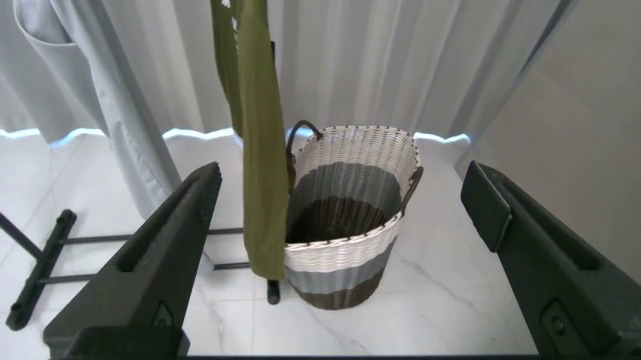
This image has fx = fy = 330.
<question>Check: the spot at (486, 346) nearer than 200 centimetres to camera?</question>
<answer>yes</answer>
<question>Give me the range from the camera to the spot at (168, 45). In centimeters, please. Roughly is fine.</question>
<answer>Around 124 centimetres.</answer>
<question>Work out how far the spot at (377, 278) is from the camera's viewpoint. In centimeters, please. Roughly is fine.</question>
<answer>102 centimetres from the camera.</answer>
<question>Is the spot at (417, 140) farther from the camera than the spot at (366, 265), or is it the other way around?</question>
<answer>Probably the spot at (417, 140).</answer>
<question>Tell me how far into the scene the spot at (344, 34) sits, measured from the camera. In centimeters, please. Roughly is fine.</question>
<answer>Around 125 centimetres.</answer>
<question>The spot at (377, 278) to the spot at (168, 45), how far, in centimeters? Roughly is fine.</question>
<answer>Just about 115 centimetres.</answer>
